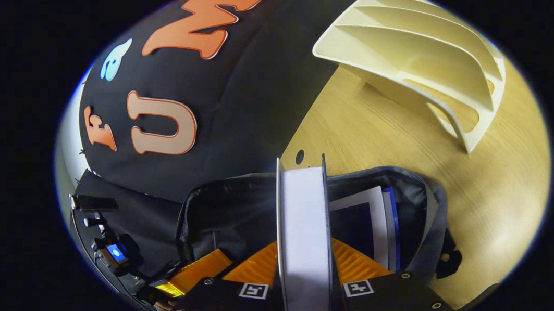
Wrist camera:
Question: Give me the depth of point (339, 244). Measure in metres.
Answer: 0.112 m

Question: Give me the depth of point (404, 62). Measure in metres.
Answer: 0.200 m

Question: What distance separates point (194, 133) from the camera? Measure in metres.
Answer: 0.559 m

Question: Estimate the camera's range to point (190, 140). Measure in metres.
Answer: 0.573 m

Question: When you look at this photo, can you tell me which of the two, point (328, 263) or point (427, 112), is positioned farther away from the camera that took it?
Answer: point (427, 112)

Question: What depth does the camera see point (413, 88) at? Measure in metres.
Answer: 0.092 m

